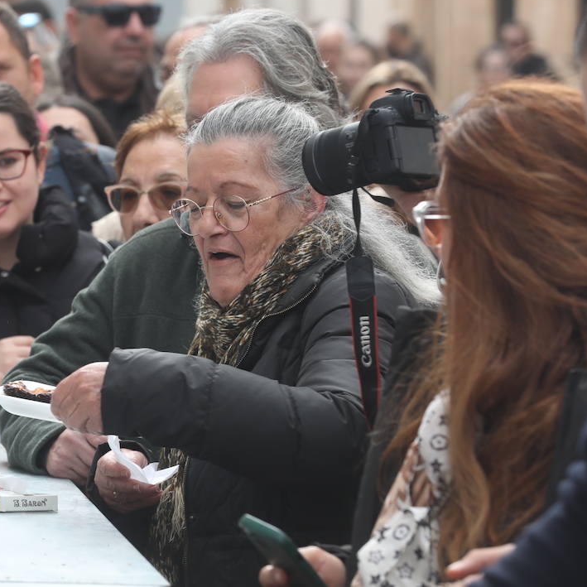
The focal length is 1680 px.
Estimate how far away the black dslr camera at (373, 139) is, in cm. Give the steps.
Edges: (302, 150), (437, 150)
Actual size ~ 26.1 cm
Size in the image = 437 - 302 = 135 px
Depth = focal length * actual size / size in the image = 1680 * 26.1 / 135 = 324.8 cm
